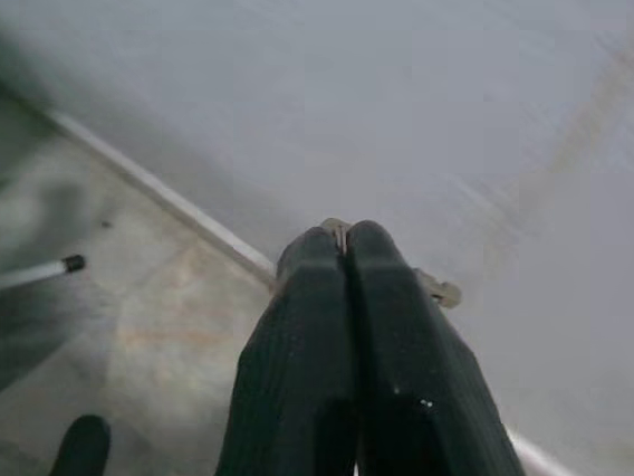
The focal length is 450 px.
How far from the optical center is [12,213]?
839 millimetres

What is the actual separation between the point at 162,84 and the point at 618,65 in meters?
0.36

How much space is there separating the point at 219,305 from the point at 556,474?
520 millimetres

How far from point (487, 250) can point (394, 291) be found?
250mm

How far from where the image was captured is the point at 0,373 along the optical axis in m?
0.76

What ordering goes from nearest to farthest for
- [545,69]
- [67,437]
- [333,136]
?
[545,69]
[333,136]
[67,437]

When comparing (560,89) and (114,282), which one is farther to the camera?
(114,282)

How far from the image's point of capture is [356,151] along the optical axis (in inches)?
11.67

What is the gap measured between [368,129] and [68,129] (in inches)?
29.31

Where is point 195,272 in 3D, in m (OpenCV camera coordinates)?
(-0.211, 0.059, 0.775)

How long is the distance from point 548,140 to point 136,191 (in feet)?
2.57

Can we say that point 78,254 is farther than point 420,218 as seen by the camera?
Yes

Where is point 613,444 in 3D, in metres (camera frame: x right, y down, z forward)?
(0.264, 0.183, 0.415)

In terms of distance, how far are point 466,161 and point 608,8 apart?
0.335 ft

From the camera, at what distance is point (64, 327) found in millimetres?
764

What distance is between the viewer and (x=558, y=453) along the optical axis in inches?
20.76

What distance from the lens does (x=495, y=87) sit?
194mm

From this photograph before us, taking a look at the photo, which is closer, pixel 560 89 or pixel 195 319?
pixel 560 89

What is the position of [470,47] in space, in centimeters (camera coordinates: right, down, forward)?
(6.4, -7.9, 18.6)

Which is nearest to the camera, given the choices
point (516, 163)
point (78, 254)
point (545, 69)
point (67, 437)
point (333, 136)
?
point (545, 69)

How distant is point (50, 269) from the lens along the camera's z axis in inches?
30.20

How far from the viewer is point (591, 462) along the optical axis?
0.49 metres

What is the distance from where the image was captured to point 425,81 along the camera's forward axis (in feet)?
0.70
